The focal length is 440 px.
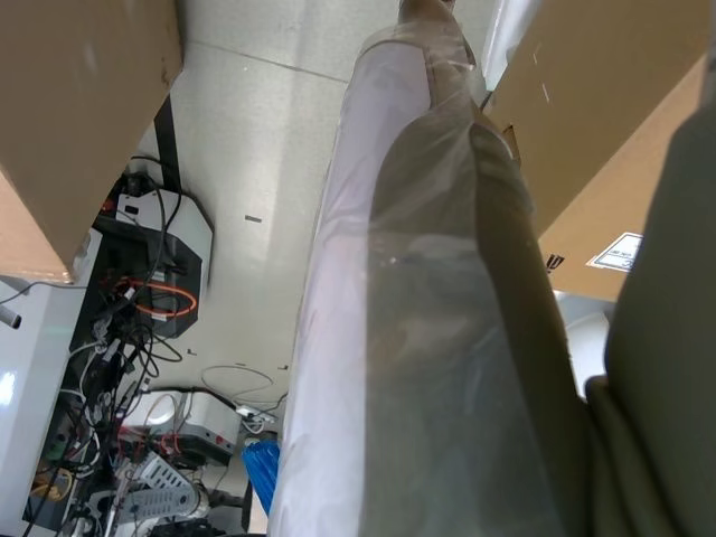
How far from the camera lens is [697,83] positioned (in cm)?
27.8

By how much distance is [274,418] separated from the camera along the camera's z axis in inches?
96.69
